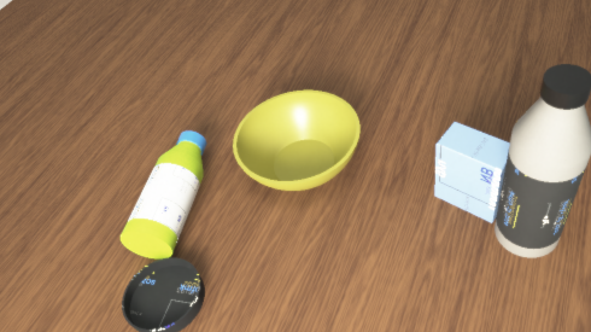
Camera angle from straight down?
roughly 42 deg
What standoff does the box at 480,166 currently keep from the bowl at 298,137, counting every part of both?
roughly 0.080 m
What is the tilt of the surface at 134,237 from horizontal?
roughly 88 deg
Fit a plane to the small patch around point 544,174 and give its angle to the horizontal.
roughly 90 deg
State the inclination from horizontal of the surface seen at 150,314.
roughly 0 deg
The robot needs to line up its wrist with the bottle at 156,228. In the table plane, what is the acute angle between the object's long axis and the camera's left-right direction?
roughly 78 deg
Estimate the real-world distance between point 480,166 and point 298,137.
roughly 0.222 m
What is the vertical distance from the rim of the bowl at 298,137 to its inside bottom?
roughly 0.045 m
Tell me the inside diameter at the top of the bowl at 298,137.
roughly 0.124 m
